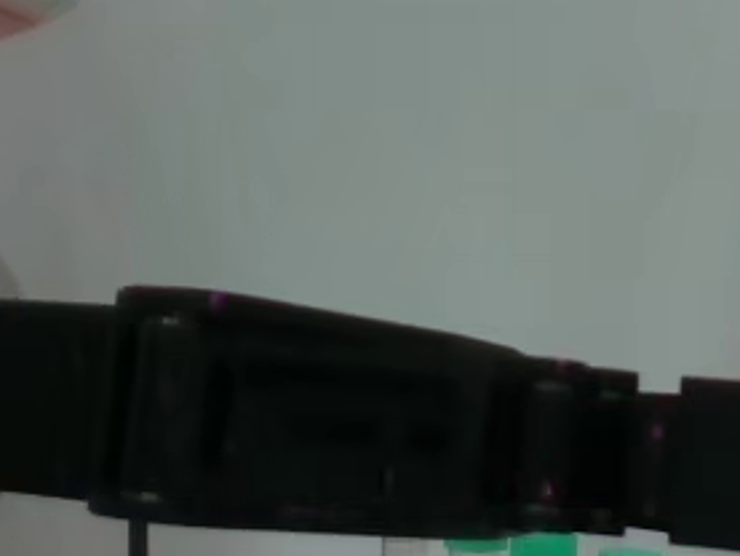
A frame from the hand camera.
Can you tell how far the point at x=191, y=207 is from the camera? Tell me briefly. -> Approximately 89.9 centimeters.
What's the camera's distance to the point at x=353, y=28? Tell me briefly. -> The point at x=353, y=28 sits about 79.0 centimeters away.
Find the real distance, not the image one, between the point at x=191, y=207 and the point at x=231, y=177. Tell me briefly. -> Looks like 4.2 centimeters.
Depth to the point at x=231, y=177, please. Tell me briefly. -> 86.9 centimeters.
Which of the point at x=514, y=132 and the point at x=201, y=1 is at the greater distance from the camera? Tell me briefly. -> The point at x=201, y=1.
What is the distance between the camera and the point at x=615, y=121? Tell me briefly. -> About 65.3 centimeters from the camera.
